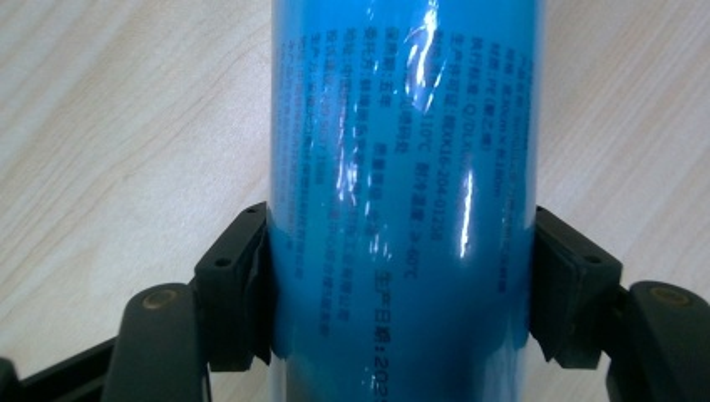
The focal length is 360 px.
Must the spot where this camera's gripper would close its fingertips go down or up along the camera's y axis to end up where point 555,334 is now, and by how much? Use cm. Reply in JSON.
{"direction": "down", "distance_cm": 2.0}

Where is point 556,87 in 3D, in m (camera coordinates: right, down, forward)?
(0.071, -0.040, 0.127)

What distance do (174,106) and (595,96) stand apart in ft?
0.467

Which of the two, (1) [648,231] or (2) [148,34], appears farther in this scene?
(1) [648,231]

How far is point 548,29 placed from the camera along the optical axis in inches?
4.90

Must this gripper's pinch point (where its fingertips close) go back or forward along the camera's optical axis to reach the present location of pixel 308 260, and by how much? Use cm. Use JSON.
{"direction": "back", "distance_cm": 4.5}

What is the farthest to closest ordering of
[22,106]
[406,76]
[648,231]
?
[648,231], [22,106], [406,76]

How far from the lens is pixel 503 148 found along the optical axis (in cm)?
6.6

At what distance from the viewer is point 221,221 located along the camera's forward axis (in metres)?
0.116

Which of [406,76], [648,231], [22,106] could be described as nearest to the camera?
[406,76]

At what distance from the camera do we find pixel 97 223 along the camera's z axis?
11.1 centimetres

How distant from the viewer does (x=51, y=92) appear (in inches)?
4.15

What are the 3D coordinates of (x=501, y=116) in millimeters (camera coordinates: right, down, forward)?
(26, -15, 66)

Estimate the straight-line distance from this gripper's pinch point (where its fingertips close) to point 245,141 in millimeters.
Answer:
51

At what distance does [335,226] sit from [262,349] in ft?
0.115

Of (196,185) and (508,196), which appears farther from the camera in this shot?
(196,185)

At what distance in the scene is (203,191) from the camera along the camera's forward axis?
0.374 ft

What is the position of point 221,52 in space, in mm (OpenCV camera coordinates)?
(-41, -45, 111)

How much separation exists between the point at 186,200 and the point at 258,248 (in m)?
0.048

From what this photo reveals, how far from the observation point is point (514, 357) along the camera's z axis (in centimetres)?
7.2

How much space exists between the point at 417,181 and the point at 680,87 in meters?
0.136

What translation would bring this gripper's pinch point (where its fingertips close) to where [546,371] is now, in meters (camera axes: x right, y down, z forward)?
(0.063, 0.057, 0.024)

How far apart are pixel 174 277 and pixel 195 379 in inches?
2.93

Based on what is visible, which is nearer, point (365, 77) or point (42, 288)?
point (365, 77)

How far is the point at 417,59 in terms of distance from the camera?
6.2cm

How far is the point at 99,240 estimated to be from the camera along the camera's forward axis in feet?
0.364

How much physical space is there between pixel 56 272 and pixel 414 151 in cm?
11.6
